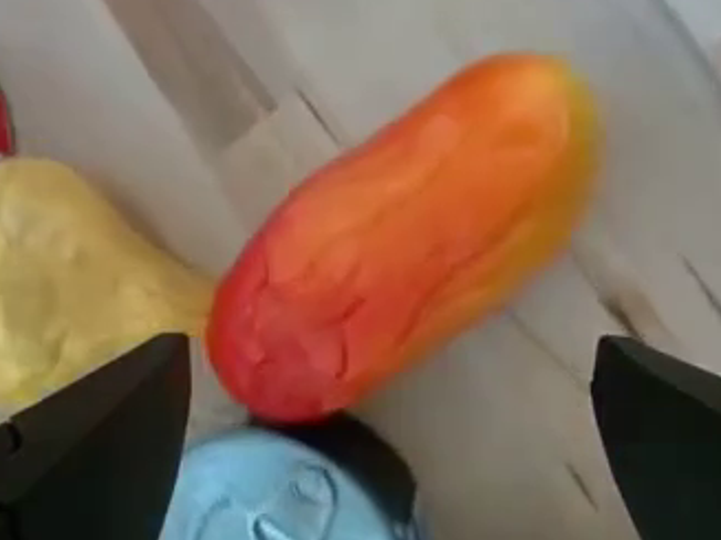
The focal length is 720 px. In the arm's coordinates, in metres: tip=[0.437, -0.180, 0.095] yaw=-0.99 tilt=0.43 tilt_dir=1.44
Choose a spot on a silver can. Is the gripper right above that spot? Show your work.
Silver can: at (278, 538)
Where the gripper would land: (449, 307)
Gap right in the picture ~ -0.049 m
Gap up in the picture ~ -0.072 m
Picture right, in the arm's axes = (cos(yaw), sin(yaw)) = (cos(-0.99), sin(-0.99)) = (0.549, -0.836)
Picture up, in the arm's axes = (-sin(yaw), cos(yaw)) = (0.836, 0.549)
Move = gap right * picture right + gap up * picture up = -0.049 * (0.549, -0.836) + (-0.072) * (0.836, 0.549) = (-0.087, 0.001) m
Goal = tip + move = (0.437, -0.180) + (-0.087, 0.001) = (0.350, -0.179) m
Distance to move = sqrt((-0.087)**2 + 0.001**2) = 0.087 m
Lined up (within 0.02 m)? 0.087 >= 0.02, so no
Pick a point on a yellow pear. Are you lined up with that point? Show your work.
Yellow pear: at (38, 305)
Where the gripper would land: (449, 307)
Gap right in the picture ~ -0.106 m
Gap up in the picture ~ -0.005 m
Picture right, in the arm's axes = (cos(yaw), sin(yaw)) = (cos(-0.99), sin(-0.99)) = (0.549, -0.836)
Picture up, in the arm's axes = (-sin(yaw), cos(yaw)) = (0.836, 0.549)
Move = gap right * picture right + gap up * picture up = -0.106 * (0.549, -0.836) + (-0.005) * (0.836, 0.549) = (-0.062, 0.086) m
Goal = tip + move = (0.437, -0.180) + (-0.062, 0.086) = (0.375, -0.094) m
Distance to move = sqrt((-0.062)**2 + 0.086**2) = 0.106 m
Lined up (within 0.02 m)? 0.106 >= 0.02, so no
